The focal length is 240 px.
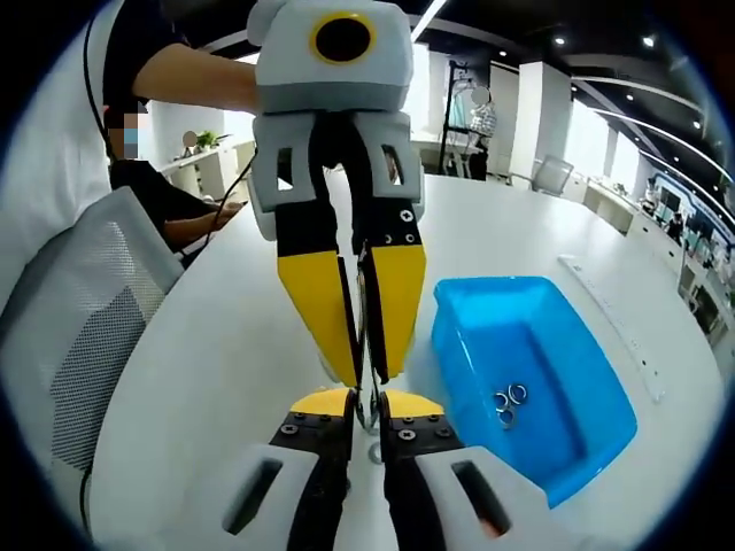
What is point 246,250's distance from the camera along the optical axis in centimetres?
30.3

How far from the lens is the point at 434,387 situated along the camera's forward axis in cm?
16.0

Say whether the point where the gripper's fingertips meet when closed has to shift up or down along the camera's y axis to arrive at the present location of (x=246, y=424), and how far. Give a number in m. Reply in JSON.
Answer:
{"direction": "down", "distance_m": 0.036}

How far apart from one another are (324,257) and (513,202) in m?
0.619

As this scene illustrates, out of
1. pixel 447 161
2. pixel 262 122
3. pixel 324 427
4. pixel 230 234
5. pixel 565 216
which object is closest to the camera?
pixel 324 427

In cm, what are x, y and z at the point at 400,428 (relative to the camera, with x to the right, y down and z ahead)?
(1.1, 5.1, 7.3)

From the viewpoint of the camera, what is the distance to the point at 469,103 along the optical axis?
4.379 feet

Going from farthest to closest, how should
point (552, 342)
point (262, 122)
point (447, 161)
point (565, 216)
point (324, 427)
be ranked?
point (447, 161) → point (565, 216) → point (552, 342) → point (262, 122) → point (324, 427)

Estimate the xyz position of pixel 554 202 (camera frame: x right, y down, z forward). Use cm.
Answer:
(61.6, -26.1, 60.4)

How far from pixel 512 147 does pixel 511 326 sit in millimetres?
4587

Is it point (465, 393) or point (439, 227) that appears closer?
point (465, 393)

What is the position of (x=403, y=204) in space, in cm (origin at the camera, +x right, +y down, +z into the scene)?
(1.4, -3.1, 9.4)

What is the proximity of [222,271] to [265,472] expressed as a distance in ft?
0.906

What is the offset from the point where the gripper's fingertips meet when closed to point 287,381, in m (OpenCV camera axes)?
(-0.064, 0.012, 0.034)

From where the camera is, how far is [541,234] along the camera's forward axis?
1.250ft

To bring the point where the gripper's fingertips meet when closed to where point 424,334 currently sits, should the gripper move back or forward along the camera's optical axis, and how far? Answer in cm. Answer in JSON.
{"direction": "forward", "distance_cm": 7.5}

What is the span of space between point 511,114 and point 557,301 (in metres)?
4.702

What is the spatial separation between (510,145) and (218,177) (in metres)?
4.732

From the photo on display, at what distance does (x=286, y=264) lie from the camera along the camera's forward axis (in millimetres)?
78

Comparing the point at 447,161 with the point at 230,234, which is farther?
the point at 447,161

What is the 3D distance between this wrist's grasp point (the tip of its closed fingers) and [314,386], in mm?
56

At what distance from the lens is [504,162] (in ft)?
11.529

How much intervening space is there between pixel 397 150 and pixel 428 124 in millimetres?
4265

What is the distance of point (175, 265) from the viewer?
0.255 metres

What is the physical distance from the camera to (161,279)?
22.9 cm

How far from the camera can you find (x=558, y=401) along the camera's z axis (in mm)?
133

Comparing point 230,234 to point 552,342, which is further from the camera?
point 230,234
